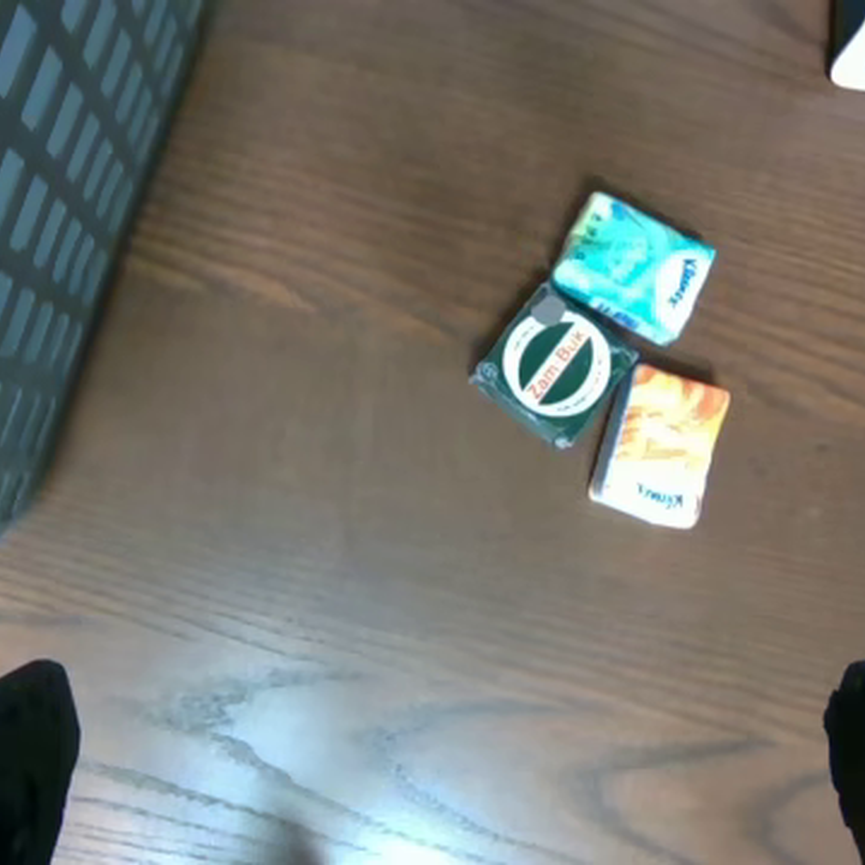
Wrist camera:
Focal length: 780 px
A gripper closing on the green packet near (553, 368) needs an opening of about 6.3 centimetres.
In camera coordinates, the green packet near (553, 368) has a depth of 40.0 centimetres.
